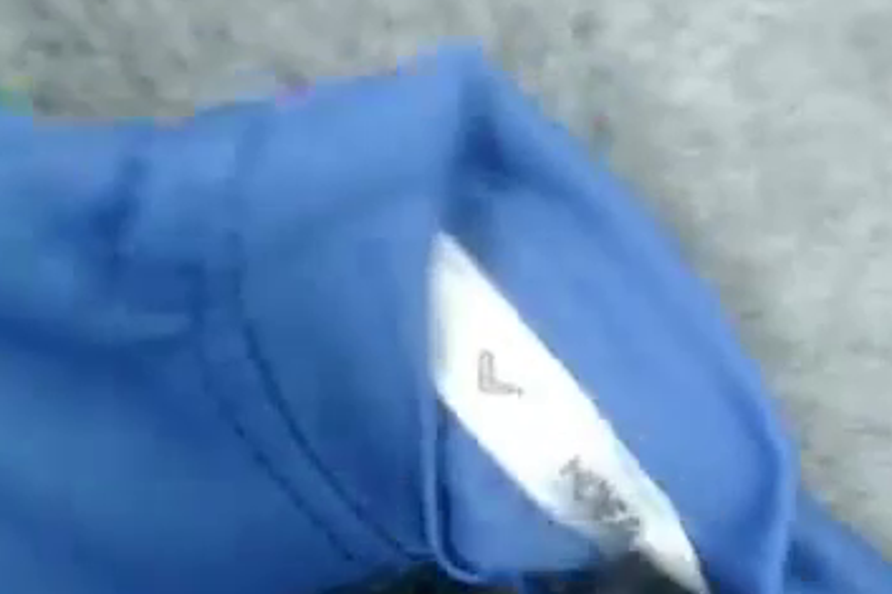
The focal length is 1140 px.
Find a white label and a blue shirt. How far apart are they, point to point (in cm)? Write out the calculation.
White label: pixel (552, 453), depth: about 11.4 cm
Blue shirt: pixel (173, 339), depth: about 11.0 cm
Gap across the image: about 3.8 cm
Depth gap = 11.4 - 11.0 = 0.4 cm
Total distance = sqrt(gap across the image^2 + depth gap^2) = sqrt(3.8^2 + 0.4^2) = 3.8 cm
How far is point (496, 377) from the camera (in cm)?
11.1
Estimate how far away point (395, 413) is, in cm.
11.2
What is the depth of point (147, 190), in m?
0.10
